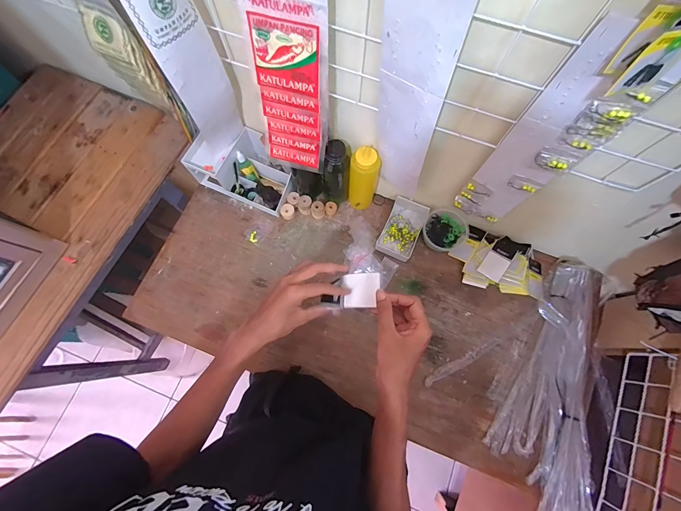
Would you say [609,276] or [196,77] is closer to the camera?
[196,77]

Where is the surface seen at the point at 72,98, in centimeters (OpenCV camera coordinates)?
(-65.0, -38.0, 75.3)

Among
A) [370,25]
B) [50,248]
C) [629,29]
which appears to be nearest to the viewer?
[629,29]

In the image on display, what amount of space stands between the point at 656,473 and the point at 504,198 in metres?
0.526

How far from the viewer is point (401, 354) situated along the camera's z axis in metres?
0.393

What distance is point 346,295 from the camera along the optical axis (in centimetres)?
46.8

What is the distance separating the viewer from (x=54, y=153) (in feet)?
2.377

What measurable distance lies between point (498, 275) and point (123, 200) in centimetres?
84.7

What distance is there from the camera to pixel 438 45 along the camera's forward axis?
14.12 inches

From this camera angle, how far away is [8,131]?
73.5 centimetres

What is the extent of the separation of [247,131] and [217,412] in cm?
60.5

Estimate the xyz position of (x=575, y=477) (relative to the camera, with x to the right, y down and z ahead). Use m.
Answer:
(0.427, 0.404, 0.565)

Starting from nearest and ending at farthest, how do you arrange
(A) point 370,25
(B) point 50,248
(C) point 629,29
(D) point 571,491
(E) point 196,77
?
1. (C) point 629,29
2. (A) point 370,25
3. (E) point 196,77
4. (D) point 571,491
5. (B) point 50,248

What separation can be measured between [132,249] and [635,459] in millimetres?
1591

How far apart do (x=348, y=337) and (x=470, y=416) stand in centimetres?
29.2

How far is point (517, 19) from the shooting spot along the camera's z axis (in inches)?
12.99

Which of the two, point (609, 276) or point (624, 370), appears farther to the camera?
point (609, 276)

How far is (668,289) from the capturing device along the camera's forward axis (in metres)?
0.453

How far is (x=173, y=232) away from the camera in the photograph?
74.9 centimetres

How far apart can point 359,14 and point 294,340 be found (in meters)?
0.584

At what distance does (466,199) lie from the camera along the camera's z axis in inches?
24.48

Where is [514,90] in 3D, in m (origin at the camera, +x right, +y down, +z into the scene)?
(0.228, -0.216, 0.407)
